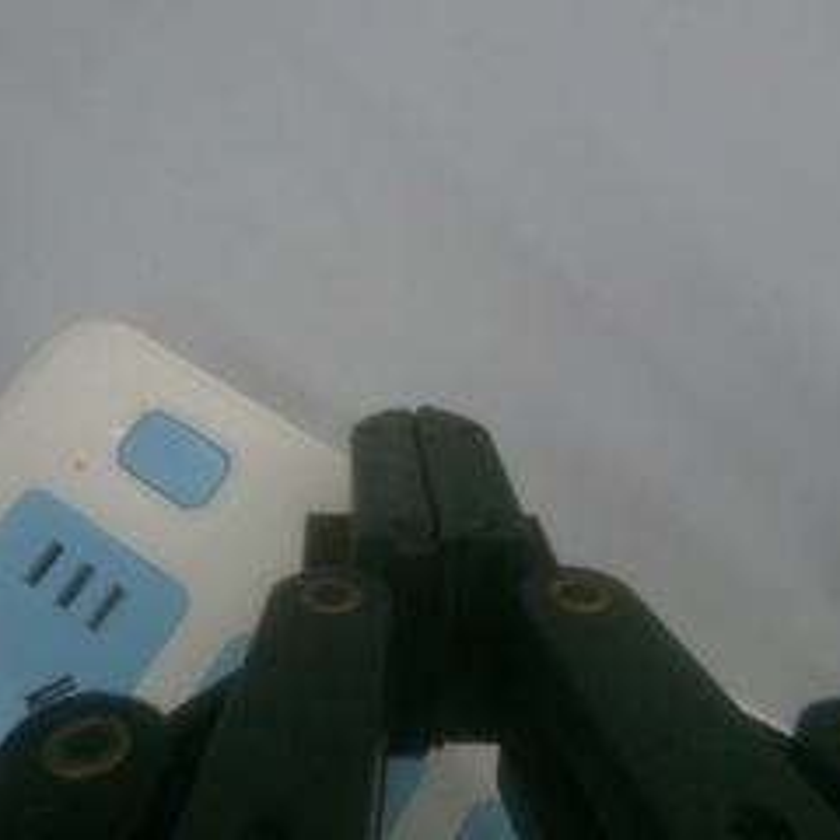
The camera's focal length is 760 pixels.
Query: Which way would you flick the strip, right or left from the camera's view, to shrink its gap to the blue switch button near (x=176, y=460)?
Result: right
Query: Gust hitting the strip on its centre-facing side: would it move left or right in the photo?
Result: left
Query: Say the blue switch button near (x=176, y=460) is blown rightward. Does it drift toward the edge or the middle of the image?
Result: the middle
